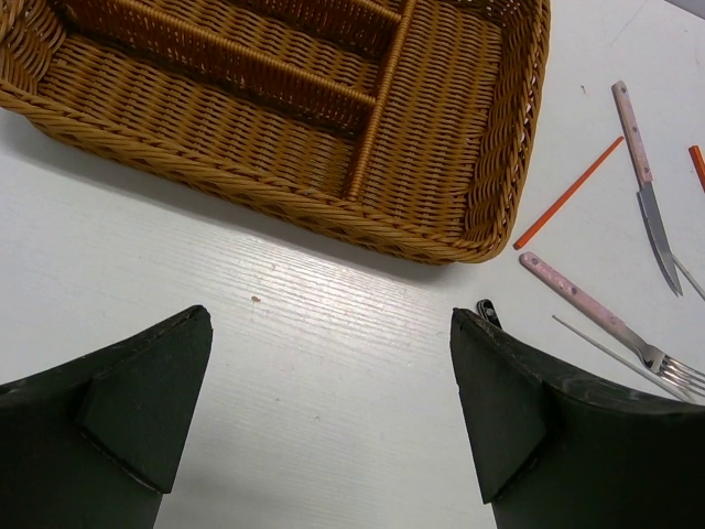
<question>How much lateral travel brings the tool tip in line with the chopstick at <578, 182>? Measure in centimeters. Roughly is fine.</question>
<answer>right 24</answer>
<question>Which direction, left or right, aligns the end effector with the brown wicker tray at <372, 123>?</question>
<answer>right</answer>
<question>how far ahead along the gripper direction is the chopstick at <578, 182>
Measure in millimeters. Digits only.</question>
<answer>259</answer>
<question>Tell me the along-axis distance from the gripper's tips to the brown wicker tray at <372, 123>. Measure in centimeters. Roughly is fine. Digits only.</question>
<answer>21</answer>
